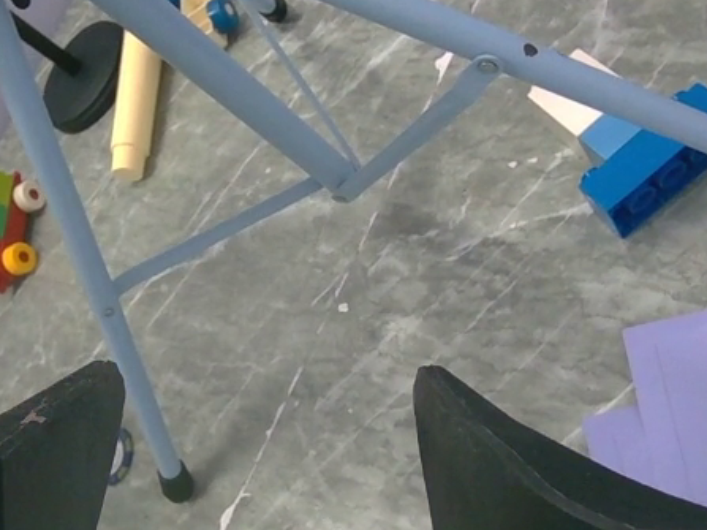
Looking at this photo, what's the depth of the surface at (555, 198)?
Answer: Approx. 35.7 cm
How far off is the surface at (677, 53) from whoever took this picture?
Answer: Approx. 35.2 cm
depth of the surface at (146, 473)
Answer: Approx. 43.4 cm
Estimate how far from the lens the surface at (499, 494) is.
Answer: Approx. 9.0 cm
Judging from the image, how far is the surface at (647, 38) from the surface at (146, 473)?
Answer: Approx. 38.4 cm
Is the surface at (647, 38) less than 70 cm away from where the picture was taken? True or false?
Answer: True
